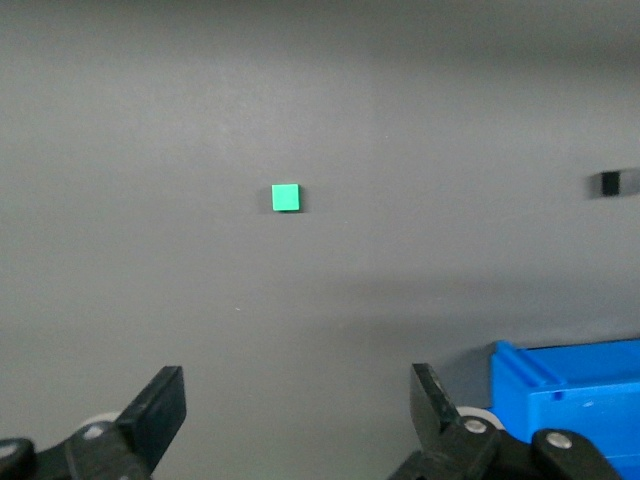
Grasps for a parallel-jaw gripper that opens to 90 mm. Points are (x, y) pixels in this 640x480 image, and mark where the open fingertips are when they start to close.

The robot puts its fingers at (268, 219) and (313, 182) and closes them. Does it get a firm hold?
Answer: Yes

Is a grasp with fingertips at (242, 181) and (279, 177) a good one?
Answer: No

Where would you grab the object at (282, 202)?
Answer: [[267, 197], [306, 196]]

